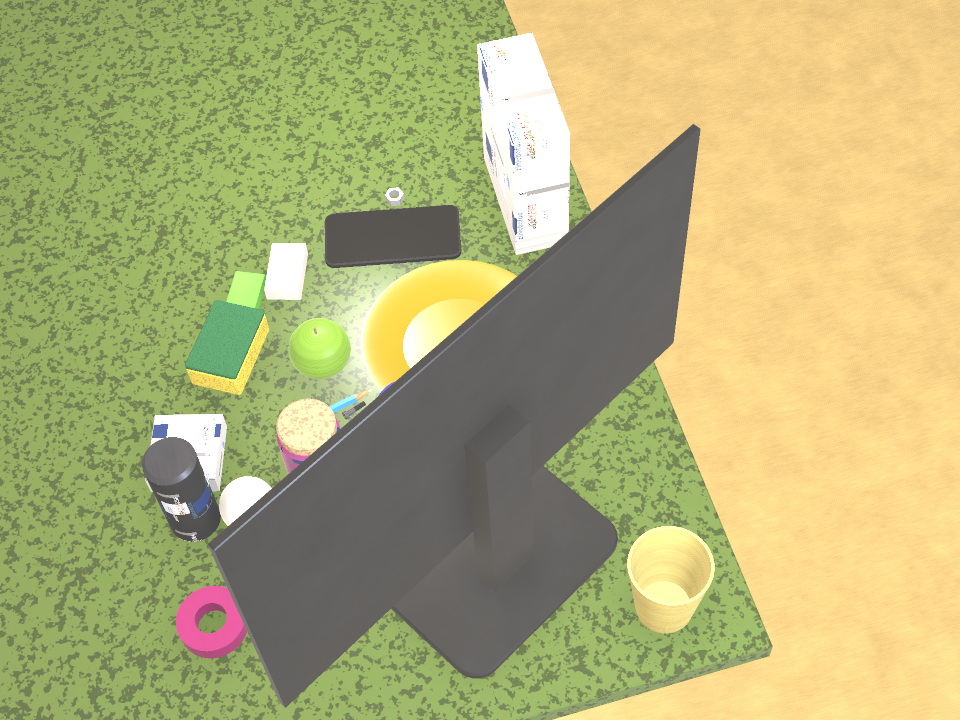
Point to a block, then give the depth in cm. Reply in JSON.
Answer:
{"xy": [286, 271], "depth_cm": 168.0}

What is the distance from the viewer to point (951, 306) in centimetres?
257.1

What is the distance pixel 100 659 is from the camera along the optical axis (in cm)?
146.0

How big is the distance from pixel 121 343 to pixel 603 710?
0.97 m

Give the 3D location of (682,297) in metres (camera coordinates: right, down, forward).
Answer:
(0.358, -0.110, 2.605)

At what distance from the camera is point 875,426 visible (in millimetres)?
2450

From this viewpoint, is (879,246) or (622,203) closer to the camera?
(622,203)

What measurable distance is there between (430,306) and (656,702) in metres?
0.85

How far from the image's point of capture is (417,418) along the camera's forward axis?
115.5cm

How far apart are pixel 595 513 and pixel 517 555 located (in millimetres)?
107

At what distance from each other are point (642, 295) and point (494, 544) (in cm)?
27.0

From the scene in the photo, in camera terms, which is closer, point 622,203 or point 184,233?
point 622,203

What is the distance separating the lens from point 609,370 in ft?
4.63

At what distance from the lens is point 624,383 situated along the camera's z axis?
1465mm

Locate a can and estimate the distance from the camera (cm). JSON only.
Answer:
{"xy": [181, 488], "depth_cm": 142.6}

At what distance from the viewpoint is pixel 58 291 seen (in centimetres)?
170.4

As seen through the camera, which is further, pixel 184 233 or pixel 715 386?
pixel 715 386

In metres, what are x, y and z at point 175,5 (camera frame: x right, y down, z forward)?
(-0.402, -0.468, 1.948)

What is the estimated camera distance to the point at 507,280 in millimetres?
1669
